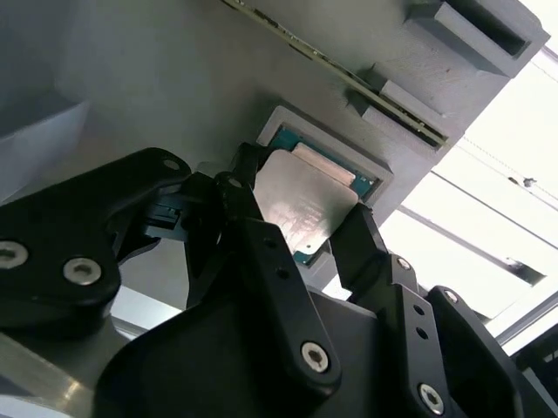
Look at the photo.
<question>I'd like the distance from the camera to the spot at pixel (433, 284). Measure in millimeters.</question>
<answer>196 millimeters or so.</answer>
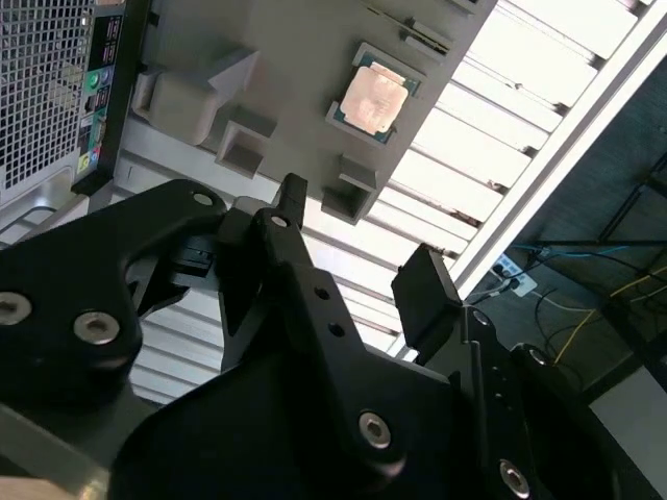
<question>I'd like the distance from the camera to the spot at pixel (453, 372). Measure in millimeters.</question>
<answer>96 millimeters or so.</answer>
